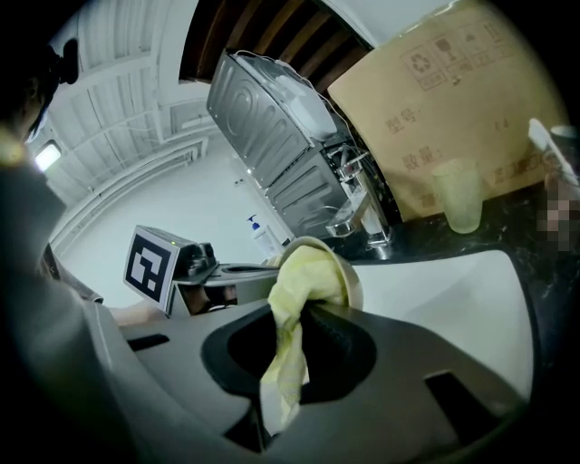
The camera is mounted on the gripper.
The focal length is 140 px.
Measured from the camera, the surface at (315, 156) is 54.6 centimeters away.
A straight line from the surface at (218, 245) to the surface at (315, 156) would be 193.5 centimeters long.
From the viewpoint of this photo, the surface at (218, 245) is 194.3 centimeters away.
